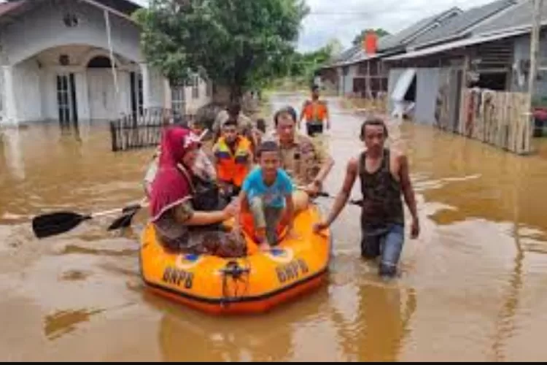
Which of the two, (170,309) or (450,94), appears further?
(450,94)

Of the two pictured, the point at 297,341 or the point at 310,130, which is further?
the point at 310,130

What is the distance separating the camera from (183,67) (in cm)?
1839

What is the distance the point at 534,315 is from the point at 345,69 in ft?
165

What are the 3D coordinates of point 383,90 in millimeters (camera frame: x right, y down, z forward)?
(6923, -5819, 40375)

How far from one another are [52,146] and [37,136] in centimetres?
264

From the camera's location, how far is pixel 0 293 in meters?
5.87

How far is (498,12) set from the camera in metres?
25.6

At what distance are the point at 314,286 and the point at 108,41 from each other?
16.3 meters

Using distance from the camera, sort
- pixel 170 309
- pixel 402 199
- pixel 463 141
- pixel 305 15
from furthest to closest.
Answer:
pixel 305 15 > pixel 463 141 > pixel 402 199 > pixel 170 309

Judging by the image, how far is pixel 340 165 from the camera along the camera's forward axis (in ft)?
43.9

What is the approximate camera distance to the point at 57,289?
19.6 feet

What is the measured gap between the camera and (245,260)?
5156mm

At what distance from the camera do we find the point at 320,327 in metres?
5.05

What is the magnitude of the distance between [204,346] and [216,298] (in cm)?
42

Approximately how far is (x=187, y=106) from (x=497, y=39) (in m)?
11.2

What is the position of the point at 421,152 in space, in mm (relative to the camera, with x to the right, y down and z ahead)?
(3512, -699, 15148)

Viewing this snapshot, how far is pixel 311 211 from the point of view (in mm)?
6621

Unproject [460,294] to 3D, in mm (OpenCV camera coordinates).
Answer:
(1651, 988, 5648)

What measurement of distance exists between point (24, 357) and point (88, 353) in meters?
0.44

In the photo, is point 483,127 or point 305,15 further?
point 305,15

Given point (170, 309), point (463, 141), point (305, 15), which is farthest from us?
point (305, 15)

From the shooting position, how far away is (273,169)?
18.8 feet
